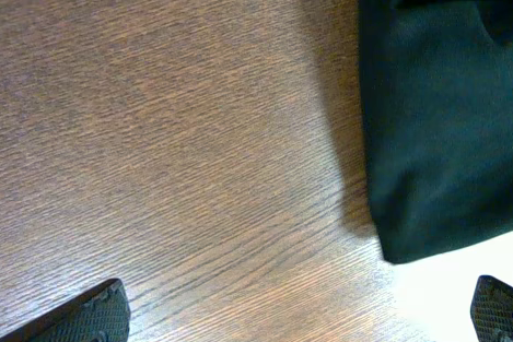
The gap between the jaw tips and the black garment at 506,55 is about 6.5 in.
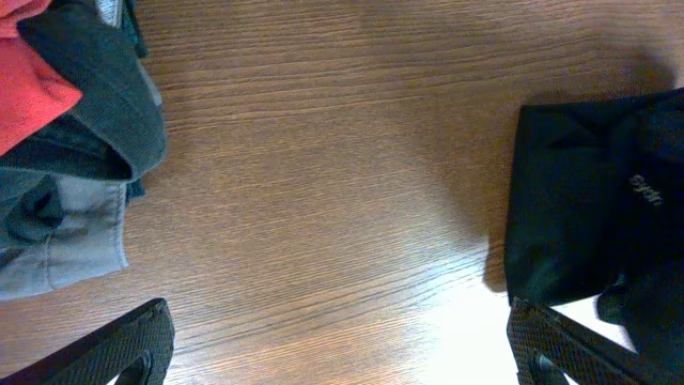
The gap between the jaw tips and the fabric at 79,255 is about 6.4 in.
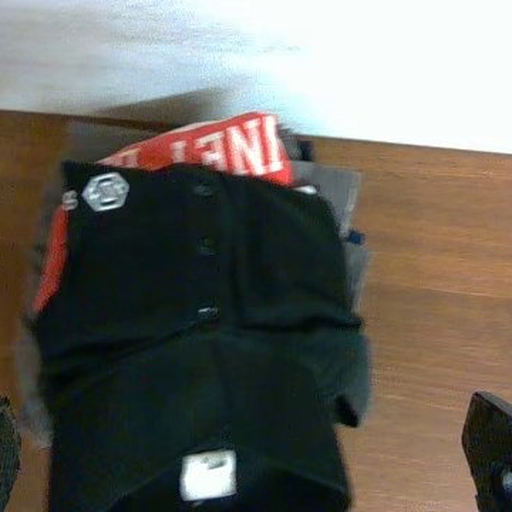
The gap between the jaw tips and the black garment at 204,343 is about 6.7 in.
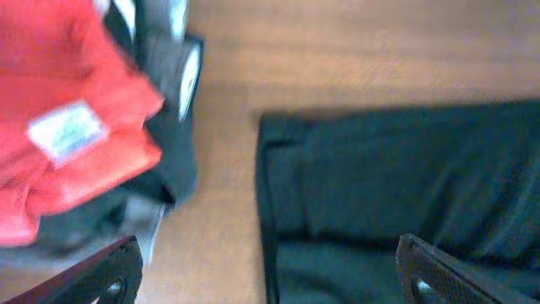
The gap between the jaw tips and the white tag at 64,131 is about 6.2 in.
